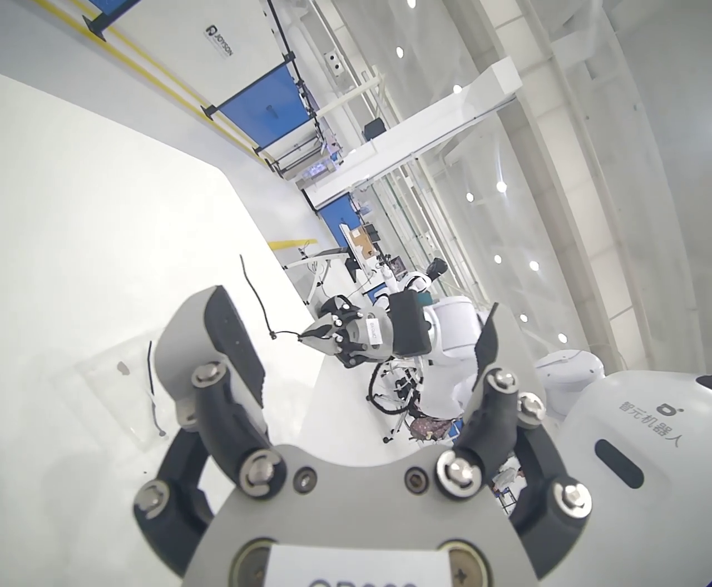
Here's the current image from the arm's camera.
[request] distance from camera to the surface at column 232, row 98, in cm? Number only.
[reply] 296.5
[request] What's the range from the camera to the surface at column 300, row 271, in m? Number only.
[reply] 3.306
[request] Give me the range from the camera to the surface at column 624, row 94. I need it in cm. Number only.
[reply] 232.4
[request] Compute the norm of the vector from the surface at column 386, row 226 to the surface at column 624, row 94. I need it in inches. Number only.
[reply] 174.6
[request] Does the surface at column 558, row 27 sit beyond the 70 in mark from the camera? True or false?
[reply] True
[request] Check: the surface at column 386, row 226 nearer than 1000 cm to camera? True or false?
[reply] True
